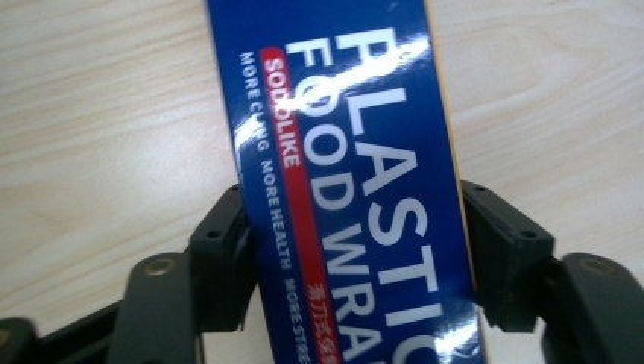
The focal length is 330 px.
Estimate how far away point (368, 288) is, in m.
0.079
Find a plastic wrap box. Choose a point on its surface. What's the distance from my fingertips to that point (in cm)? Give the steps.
Where the fingertips would meet: at (350, 204), depth ≈ 11.4 cm
Plastic wrap box: at (350, 188), depth ≈ 7.8 cm
Ahead = object depth - fingertip depth = 7.8 - 11.4 = -3.6 cm
Right of the fingertips ≈ -0.3 cm
Down from the fingertips ≈ -0.6 cm
Total distance = √(ahead² + right² + down²) = √((-3.6)² + (-0.3)² + (-0.6)²) = 3.7 cm
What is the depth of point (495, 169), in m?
0.138
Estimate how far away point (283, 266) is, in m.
0.079
